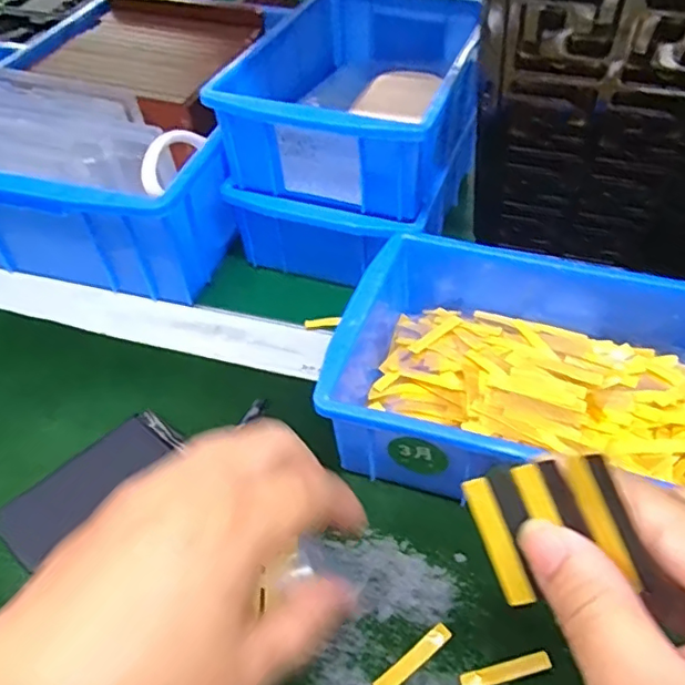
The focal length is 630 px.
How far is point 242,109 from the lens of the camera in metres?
0.358

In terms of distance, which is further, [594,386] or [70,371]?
[70,371]

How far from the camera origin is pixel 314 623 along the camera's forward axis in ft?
0.662

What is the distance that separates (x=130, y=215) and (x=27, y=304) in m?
0.112

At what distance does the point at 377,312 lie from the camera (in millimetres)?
335

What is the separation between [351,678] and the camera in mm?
254

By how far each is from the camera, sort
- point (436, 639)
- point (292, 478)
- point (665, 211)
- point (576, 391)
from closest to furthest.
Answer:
1. point (292, 478)
2. point (436, 639)
3. point (576, 391)
4. point (665, 211)

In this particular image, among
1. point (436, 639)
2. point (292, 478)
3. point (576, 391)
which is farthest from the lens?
point (576, 391)

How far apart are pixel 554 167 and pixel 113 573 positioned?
29.2 cm

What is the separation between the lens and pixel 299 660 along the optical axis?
195 millimetres

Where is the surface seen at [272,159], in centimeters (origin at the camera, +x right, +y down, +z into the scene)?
(-4.1, -10.8, 38.2)

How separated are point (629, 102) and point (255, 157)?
0.208 metres

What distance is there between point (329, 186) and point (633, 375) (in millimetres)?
204

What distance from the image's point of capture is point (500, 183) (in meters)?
0.375

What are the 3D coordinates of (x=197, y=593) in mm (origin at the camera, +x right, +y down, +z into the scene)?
(-40, 71, 175)

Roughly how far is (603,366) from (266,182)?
8.93 inches

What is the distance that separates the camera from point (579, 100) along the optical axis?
29.1 centimetres

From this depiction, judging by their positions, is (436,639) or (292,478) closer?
(292,478)

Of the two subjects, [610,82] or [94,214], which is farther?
[94,214]

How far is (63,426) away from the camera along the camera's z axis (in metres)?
0.349

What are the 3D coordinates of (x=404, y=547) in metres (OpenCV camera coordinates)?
(0.030, 0.099, 0.295)

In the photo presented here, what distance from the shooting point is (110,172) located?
44.1 centimetres
